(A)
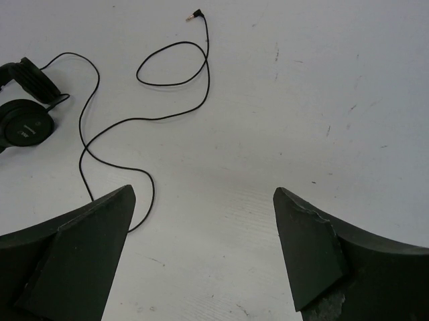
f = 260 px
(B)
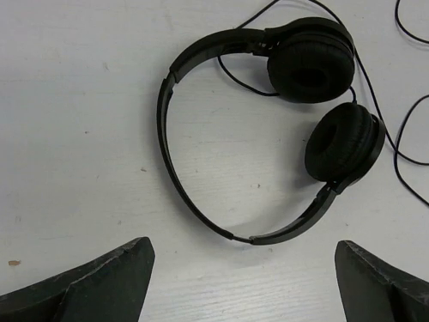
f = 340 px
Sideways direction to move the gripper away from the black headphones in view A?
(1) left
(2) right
2
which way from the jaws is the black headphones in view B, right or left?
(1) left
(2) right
2
